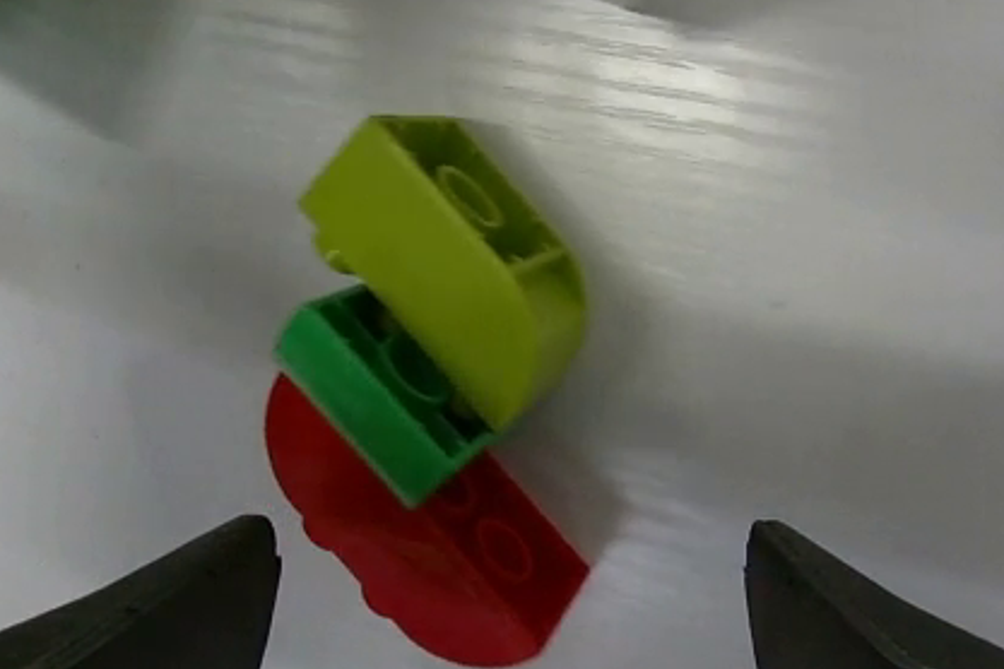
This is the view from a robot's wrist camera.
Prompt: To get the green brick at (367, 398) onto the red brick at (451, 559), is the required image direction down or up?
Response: down

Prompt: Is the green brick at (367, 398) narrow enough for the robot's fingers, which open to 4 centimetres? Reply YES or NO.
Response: YES

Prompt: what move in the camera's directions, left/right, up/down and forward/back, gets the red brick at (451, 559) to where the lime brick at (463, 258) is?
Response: 0.4 centimetres to the right; 4.7 centimetres up; 1.8 centimetres back

